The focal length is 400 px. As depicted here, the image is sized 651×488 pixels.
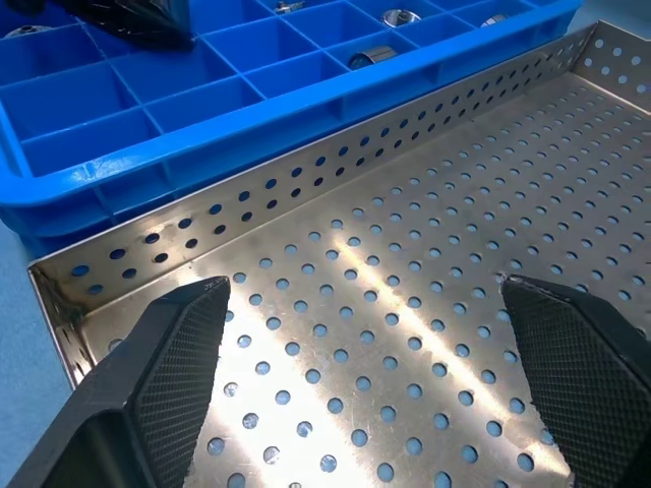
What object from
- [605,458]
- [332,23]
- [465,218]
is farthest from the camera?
[332,23]

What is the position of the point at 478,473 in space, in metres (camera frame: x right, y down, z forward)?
(0.063, 0.091, 0.157)

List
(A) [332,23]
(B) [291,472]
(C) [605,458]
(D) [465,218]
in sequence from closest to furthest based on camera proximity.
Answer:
1. (C) [605,458]
2. (B) [291,472]
3. (D) [465,218]
4. (A) [332,23]

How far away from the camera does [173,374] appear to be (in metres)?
0.067

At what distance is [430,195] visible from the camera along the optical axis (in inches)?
9.92

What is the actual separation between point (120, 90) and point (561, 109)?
32.4 centimetres

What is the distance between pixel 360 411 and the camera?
0.169m

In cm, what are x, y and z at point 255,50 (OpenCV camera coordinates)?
(-4.6, -13.9, 28.5)

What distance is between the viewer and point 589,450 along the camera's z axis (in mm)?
69

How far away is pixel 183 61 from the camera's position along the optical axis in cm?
25.8

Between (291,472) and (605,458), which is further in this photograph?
(291,472)

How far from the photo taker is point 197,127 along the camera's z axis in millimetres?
181

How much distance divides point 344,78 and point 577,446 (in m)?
0.197

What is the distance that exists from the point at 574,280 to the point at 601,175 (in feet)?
0.336

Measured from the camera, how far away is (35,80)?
21.3 centimetres

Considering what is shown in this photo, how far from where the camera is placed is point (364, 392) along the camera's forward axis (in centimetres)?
17.4

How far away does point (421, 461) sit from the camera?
15.9cm

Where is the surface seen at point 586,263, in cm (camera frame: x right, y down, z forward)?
(15.3, 1.1, 22.6)

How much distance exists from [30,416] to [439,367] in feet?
0.574

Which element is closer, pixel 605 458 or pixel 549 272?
pixel 605 458

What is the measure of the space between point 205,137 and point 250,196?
0.039m

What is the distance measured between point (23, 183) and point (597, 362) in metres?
0.186

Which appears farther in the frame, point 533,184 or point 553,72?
point 553,72
